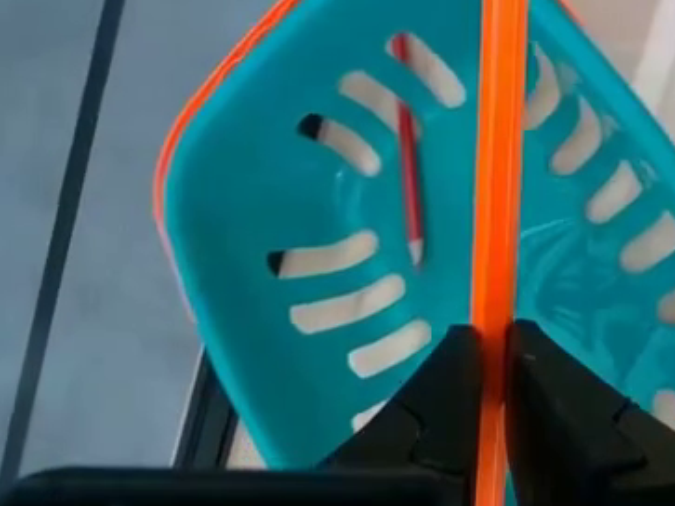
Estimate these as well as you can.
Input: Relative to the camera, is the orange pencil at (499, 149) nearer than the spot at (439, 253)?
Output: yes
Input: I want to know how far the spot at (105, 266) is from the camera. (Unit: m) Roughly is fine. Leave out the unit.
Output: 1.43
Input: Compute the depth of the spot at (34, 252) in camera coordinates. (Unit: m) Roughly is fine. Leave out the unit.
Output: 1.57
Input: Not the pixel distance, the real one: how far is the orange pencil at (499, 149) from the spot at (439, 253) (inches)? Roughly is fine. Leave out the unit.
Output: 7
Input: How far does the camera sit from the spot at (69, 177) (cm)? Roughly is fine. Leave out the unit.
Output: 152
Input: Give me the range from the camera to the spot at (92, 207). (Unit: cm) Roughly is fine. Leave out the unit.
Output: 145
